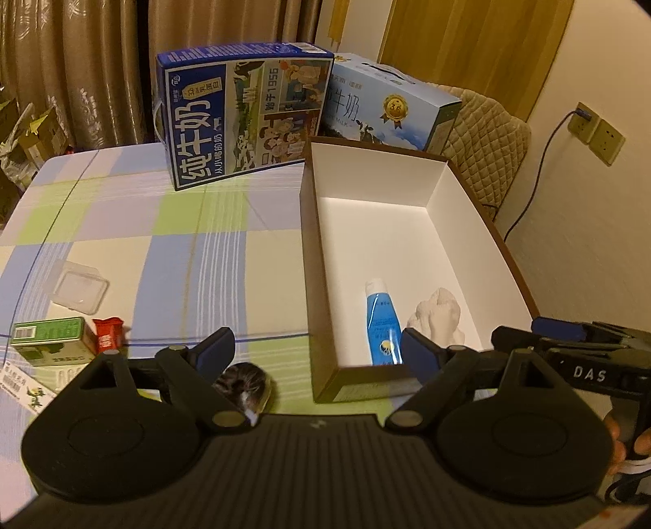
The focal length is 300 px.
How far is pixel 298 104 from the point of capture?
0.473 metres

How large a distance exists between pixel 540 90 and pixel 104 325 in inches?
42.94

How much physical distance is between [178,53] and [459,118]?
606 millimetres

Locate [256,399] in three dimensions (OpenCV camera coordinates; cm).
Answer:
(-5.9, 13.2, 26.1)

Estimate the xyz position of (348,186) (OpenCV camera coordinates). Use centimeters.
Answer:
(4.9, -12.2, 50.2)

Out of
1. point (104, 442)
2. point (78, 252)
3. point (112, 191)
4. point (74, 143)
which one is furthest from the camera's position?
point (74, 143)

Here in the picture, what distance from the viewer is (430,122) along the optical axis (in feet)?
1.398

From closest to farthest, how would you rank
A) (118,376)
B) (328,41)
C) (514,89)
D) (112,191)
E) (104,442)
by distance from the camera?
(104,442) → (118,376) → (112,191) → (514,89) → (328,41)

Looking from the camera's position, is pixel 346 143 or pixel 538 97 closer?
pixel 346 143

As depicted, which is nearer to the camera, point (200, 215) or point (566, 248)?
point (200, 215)

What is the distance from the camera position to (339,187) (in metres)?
0.503

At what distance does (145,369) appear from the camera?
8.1 cm

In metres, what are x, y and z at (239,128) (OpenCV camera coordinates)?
(-0.130, -0.213, 0.452)

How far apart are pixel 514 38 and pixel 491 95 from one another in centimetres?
18.2

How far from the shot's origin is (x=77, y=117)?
1118mm

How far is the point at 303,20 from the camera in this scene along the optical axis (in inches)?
40.24

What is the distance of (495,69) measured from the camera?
553 mm

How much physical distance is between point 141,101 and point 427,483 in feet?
5.459

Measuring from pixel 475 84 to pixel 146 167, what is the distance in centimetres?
77.1

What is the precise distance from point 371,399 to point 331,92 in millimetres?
514

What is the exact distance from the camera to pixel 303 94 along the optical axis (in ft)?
1.512

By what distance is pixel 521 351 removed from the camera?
0.084m
